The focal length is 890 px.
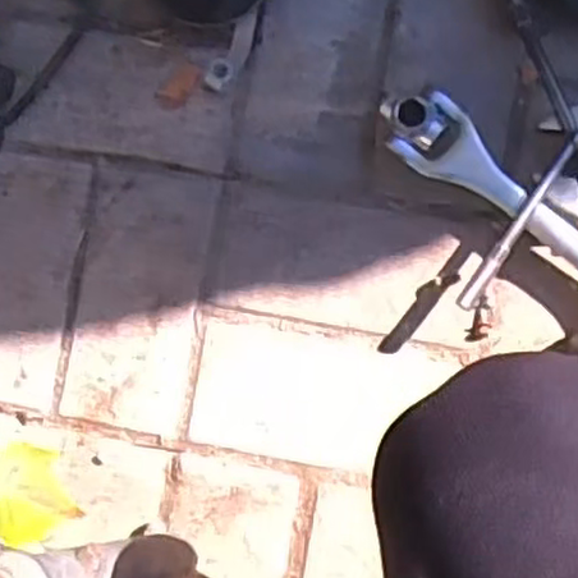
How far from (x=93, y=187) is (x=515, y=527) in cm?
46.6

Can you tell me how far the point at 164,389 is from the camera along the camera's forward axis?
0.66 metres

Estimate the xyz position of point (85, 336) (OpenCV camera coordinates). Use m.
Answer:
(-0.154, 0.036, 0.679)

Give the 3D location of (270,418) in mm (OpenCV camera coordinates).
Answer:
(-13, 95, 645)

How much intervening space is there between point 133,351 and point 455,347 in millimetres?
239

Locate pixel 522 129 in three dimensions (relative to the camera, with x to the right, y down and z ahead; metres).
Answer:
(0.163, -0.111, 0.613)

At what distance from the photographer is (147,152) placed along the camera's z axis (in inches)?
26.54

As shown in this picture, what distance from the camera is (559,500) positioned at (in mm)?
305

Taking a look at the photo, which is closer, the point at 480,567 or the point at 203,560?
the point at 480,567

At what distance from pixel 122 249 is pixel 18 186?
9.6 cm

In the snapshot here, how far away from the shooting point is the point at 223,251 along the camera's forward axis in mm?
656

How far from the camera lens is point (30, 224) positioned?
687 mm

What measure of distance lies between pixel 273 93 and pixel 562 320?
263 mm

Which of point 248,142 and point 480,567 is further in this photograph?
point 248,142

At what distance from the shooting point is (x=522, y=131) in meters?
0.61

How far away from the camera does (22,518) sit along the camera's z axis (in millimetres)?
677

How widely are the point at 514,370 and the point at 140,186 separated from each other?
397mm

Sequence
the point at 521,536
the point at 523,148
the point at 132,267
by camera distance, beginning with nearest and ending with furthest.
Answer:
the point at 521,536 → the point at 523,148 → the point at 132,267

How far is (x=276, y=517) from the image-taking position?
0.64 metres

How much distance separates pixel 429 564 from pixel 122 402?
38.6 centimetres

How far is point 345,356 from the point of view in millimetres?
631

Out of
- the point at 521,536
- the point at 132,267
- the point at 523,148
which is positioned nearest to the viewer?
the point at 521,536

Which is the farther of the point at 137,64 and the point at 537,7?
the point at 137,64
